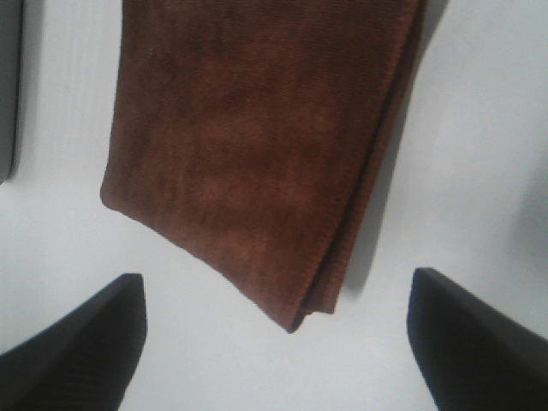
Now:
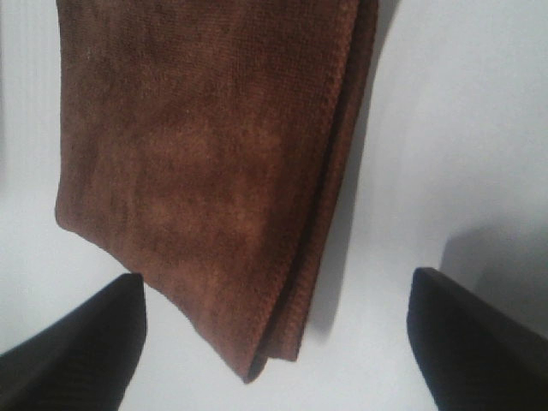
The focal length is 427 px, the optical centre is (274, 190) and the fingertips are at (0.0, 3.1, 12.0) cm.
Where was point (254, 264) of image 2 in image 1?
[303, 229]
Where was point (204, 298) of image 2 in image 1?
[251, 262]
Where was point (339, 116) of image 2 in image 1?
[387, 105]
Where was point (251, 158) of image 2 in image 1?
[305, 140]
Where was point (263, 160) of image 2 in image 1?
[317, 141]
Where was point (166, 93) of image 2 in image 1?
[227, 86]
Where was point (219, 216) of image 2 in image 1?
[270, 190]
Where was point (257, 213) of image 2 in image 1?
[308, 186]
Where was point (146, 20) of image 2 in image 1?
[215, 23]
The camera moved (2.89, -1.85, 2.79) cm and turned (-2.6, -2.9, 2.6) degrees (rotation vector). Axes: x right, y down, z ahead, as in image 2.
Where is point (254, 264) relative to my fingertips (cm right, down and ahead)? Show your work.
Same point in image 1: (303, 229)
Lens distortion: small
Without the rotation = (303, 229) rotated by (2.6, 2.9, -2.6) degrees = (326, 208)
Disparity in x = 326 - 254 = 72 px
Pixels from centre = 326 - 274 = 52 px
Depth = (focal length × move right - pixels from centre × move ahead) / disparity = (427 × 2.89 - 52 × 2.79) / 72 = (1234.03 - 145.08) / 72 = 1088.95 / 72 = 15.1 cm
Right of the camera = (x - centre x) × depth / focal length = (254 - 274) × 15.1 / 427 = -0.7 cm
Down from the camera = (y - centre y) × depth / focal length = (264 - 190) × 15.1 / 427 = 2.6 cm
Offset = (right, down, depth) - fingertips = (-0.7, 2.6, 15.1) - (0.0, 3.1, 12.0) = (-0.7, -0.5, 3.1) cm
Between the fingers? no
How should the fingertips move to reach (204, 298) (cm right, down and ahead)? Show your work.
Same point in image 1: (251, 262)
Lens distortion: small
Without the rotation = (251, 262) rotated by (2.6, 2.9, -2.6) degrees = (276, 243)
Disparity in x = 276 - 204 = 72 px
Pixels from centre = 276 - 274 = 2 px
Depth = (focal length × move right - pixels from centre × move ahead) / disparity = (427 × 2.89 - 2 × 2.79) / 72 = (1234.03 - 5.58) / 72 = 1228.45 / 72 = 17.1 cm
Right of the camera = (x - centre x) × depth / focal length = (204 - 274) × 17.1 / 427 = -2.8 cm
Down from the camera = (y - centre y) × depth / focal length = (298 - 190) × 17.1 / 427 = 4.3 cm
Offset = (right, down, depth) - fingertips = (-2.8, 4.3, 17.1) - (0.0, 3.1, 12.0) = (-2.8, 1.2, 5.1) cm
Between the fingers? no
